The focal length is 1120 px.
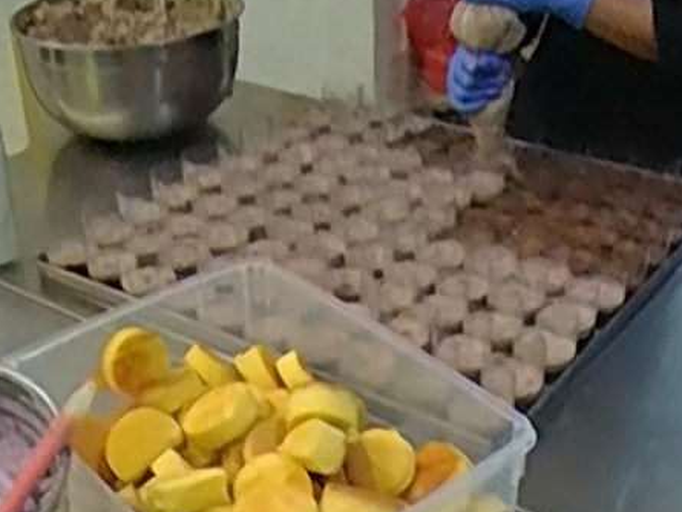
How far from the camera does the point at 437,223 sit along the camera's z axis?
127.3 cm

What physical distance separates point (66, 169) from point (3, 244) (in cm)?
33.2

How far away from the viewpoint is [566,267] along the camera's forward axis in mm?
1176

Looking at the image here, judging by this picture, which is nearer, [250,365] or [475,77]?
[250,365]

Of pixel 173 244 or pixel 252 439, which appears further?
pixel 173 244

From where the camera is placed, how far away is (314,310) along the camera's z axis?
111.7cm

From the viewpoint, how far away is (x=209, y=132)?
1478 mm

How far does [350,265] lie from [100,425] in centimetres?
40.0

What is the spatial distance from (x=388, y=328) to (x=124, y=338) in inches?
10.51

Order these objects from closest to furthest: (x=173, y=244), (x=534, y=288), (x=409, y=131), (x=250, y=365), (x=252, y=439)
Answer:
(x=252, y=439)
(x=250, y=365)
(x=534, y=288)
(x=173, y=244)
(x=409, y=131)

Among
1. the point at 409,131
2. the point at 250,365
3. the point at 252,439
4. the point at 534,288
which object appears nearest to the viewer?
the point at 252,439

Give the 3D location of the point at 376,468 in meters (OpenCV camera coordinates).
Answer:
(0.028, 0.167, 0.882)

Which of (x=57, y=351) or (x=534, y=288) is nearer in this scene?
(x=57, y=351)

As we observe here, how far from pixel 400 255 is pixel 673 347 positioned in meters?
0.298

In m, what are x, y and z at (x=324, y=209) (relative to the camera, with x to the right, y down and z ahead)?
(-0.020, -0.056, 1.328)

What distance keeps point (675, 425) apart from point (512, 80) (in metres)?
0.492

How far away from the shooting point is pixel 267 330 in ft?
3.617

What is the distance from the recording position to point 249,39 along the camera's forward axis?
254.1 centimetres

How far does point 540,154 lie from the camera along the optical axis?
1429 millimetres

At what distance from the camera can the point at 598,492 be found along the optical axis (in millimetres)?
933

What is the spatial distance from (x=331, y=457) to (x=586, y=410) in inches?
12.88

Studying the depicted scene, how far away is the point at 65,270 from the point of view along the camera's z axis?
1.230 metres

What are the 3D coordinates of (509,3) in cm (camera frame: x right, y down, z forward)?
(20.1, -30.1, 134.4)
